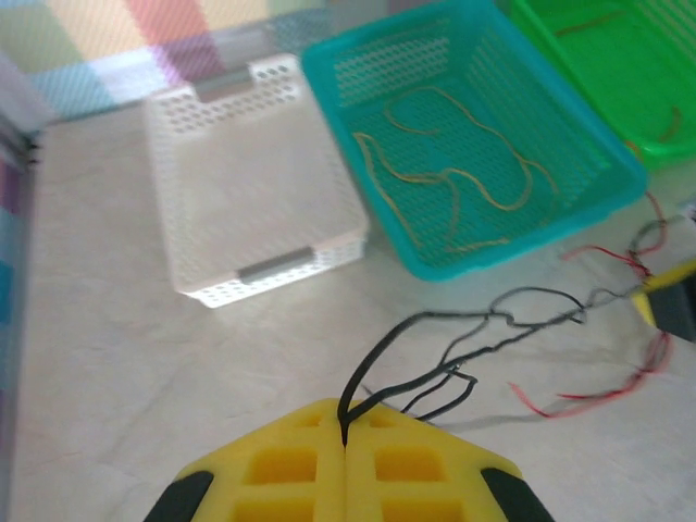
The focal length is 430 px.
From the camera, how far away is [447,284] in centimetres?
49.4

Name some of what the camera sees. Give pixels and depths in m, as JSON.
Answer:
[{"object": "white basket", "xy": [256, 174], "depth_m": 0.577}]

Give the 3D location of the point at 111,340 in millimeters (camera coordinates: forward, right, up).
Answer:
(494, -268, -91)

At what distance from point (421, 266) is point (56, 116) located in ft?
2.02

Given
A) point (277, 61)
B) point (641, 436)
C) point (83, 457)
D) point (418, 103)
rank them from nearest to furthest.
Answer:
point (641, 436)
point (83, 457)
point (277, 61)
point (418, 103)

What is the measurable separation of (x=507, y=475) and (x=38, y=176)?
73.2cm

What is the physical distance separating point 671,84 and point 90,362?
839 mm

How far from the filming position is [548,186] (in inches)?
20.48

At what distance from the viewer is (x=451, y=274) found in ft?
1.27

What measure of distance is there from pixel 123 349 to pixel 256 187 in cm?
25.5

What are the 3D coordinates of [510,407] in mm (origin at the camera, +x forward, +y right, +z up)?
(433, 172, -148)

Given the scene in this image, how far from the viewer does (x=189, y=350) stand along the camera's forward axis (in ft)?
1.58

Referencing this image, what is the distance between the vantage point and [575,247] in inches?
19.80

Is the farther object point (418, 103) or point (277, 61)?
point (418, 103)

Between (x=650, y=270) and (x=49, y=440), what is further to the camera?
(x=650, y=270)

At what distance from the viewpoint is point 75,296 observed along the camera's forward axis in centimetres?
52.2

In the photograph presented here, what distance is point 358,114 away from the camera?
0.61m

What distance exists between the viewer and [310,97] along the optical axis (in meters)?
0.52
